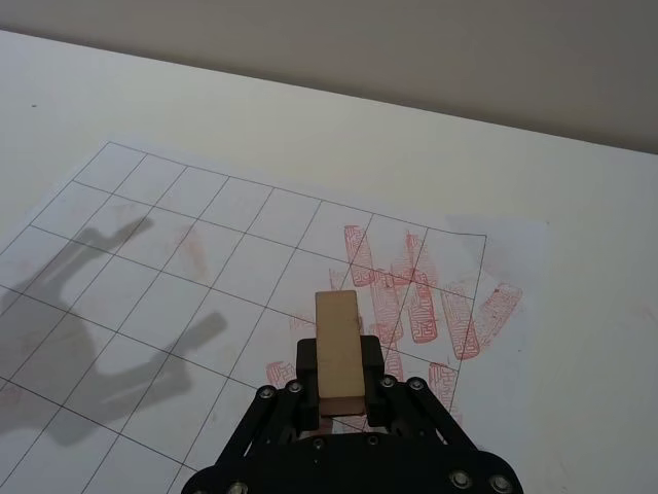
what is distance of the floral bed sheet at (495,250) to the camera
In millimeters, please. Not found
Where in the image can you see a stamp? (339,346)
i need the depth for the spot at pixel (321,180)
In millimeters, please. Approximately 260mm
